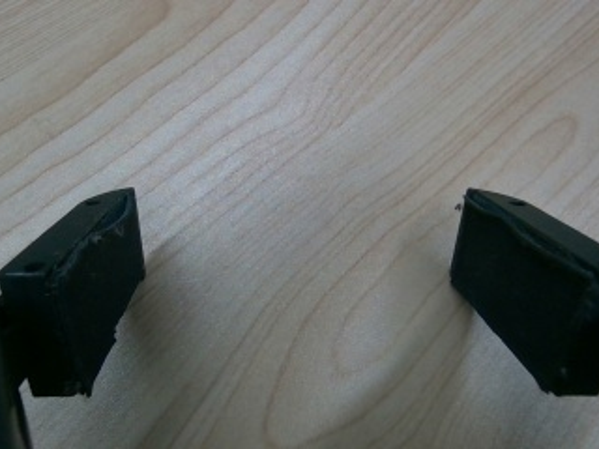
Q: What's the camera's distance to the spot at (12,191)?
A. 4.1 in
B. 1.6 in
C. 6.7 in
D. 2.5 in
A: A. 4.1 in
Q: Tell me the distance from the viewpoint to the spot at (392,421).
A. 0.8 in
B. 3.5 in
C. 2.1 in
D. 1.3 in
A: B. 3.5 in
Q: closest to cam between the spot at (294,365) and the spot at (373,182)?
A. the spot at (294,365)
B. the spot at (373,182)
A: A. the spot at (294,365)
Q: How far is the spot at (317,152) away from the spot at (294,365)?
A. 2.3 in
B. 1.4 in
A: A. 2.3 in
